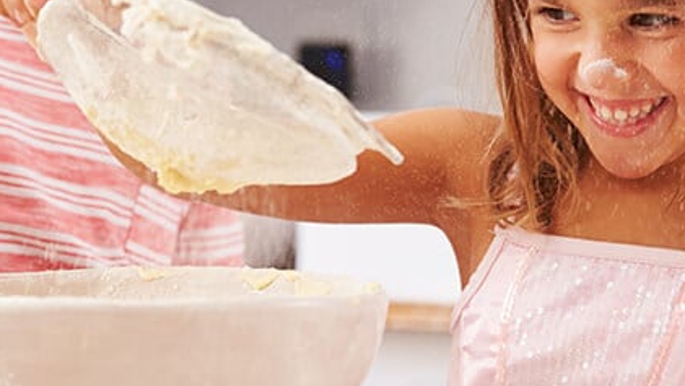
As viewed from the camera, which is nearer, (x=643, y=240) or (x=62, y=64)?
(x=62, y=64)

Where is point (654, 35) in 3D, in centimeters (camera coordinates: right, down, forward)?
(14, -7, 79)

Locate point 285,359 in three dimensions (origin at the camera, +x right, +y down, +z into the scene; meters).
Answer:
(-0.02, 0.05, 0.55)

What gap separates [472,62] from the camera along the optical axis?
925 mm

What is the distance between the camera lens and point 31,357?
1.71 feet

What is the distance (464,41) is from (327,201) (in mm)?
112

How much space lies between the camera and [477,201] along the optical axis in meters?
0.90

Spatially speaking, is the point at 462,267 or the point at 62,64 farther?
the point at 462,267

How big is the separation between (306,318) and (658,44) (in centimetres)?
31

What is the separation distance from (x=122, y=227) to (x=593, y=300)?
0.31 meters

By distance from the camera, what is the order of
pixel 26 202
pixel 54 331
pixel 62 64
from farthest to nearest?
1. pixel 26 202
2. pixel 62 64
3. pixel 54 331

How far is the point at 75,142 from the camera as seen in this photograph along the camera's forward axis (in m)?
1.01

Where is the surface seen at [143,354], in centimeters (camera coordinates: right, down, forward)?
(-6, 5, 52)

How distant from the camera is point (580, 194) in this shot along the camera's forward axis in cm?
85

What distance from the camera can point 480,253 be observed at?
0.89 m

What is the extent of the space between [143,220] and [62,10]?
1.31 ft

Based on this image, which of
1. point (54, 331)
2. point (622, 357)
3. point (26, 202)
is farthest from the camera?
point (26, 202)

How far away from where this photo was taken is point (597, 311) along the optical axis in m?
0.83

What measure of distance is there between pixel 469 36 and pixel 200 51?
403 millimetres

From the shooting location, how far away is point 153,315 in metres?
0.52

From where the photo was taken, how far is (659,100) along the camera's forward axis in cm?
81

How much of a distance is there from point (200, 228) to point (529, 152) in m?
0.26

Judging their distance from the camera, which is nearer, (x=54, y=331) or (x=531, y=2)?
(x=54, y=331)
